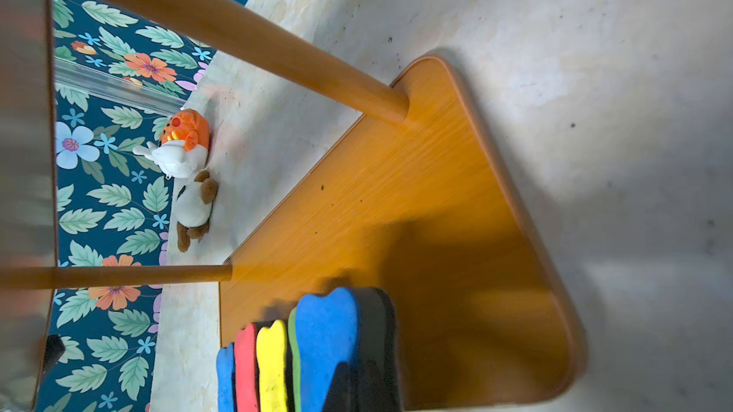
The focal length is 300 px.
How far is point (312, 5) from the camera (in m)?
0.253
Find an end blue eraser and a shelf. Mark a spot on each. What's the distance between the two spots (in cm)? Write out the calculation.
End blue eraser: pixel (325, 340), depth ≈ 11.0 cm
Shelf: pixel (414, 207), depth ≈ 13.7 cm
Offset in the image plane ≈ 6.0 cm
Depth offset = 13.7 − 11.0 = 2.7 cm
Straight-line distance = √(offset in the image plane² + depth offset²) = √(6.0² + 2.7²) = 6.6 cm
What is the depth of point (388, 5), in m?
0.177
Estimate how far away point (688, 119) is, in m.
0.080
